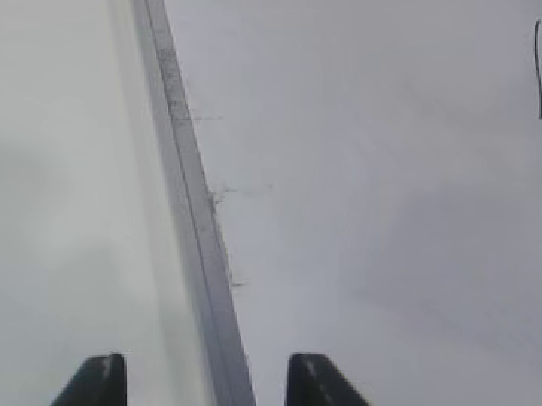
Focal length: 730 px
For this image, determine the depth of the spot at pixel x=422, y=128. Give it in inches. roughly 16.1 in
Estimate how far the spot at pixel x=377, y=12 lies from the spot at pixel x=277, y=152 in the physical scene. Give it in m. roughly 0.129 m
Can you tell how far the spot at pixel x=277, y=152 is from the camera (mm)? roughly 388 mm
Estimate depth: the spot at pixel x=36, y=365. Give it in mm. roughly 311 mm
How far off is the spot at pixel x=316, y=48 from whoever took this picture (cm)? roughly 43.7 cm
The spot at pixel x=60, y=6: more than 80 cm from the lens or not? no
